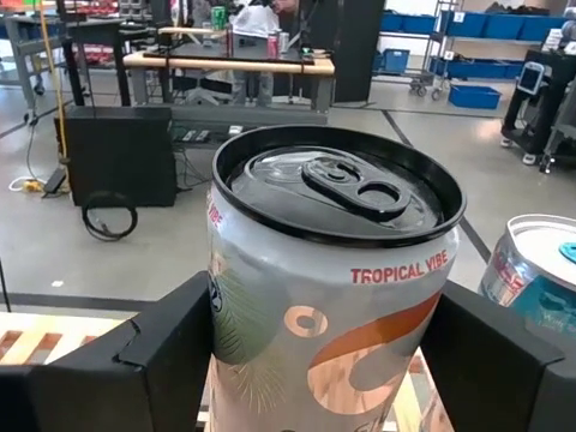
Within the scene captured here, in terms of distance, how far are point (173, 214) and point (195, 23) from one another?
1.29 meters

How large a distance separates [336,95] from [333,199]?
4.78m

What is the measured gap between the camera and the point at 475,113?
4.68m

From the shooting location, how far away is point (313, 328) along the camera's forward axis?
7.5cm

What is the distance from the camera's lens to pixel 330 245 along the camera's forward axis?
0.07 m

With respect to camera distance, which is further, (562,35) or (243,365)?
(562,35)

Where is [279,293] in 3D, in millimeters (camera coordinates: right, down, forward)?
(-2, 15, 73)

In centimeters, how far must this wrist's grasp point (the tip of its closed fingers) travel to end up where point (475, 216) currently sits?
267.9

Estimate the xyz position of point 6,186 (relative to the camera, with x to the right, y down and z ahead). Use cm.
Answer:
(-193.4, -20.2, 259.8)

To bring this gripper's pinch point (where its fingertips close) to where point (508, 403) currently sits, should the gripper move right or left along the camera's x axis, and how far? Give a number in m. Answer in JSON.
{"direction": "right", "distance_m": 0.030}

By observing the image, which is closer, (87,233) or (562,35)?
(87,233)

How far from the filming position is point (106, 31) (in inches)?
105.30

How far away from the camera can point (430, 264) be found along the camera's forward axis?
2.95 inches

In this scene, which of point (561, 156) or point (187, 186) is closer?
point (187, 186)

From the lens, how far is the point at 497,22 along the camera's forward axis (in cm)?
479.1

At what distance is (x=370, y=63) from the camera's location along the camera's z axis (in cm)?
452.1

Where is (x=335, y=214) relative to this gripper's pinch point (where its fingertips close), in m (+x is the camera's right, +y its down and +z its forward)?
(0.001, -0.020, -0.029)

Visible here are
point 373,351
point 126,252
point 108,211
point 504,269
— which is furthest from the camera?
point 108,211

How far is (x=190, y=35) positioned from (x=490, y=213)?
2.26 meters

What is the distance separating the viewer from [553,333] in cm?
6.9

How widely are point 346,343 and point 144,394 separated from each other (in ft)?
0.12

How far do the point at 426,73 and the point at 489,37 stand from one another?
2.699 ft

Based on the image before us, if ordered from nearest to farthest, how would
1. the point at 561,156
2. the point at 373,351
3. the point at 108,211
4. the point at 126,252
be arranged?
the point at 373,351, the point at 126,252, the point at 108,211, the point at 561,156

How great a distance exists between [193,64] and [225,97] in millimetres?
467

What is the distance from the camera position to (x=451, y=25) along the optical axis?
4.83 m

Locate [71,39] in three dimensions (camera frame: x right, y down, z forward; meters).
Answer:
(-1.470, -1.201, 2.582)

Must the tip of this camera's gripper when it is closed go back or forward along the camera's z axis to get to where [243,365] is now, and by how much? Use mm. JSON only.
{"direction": "back", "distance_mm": 25}
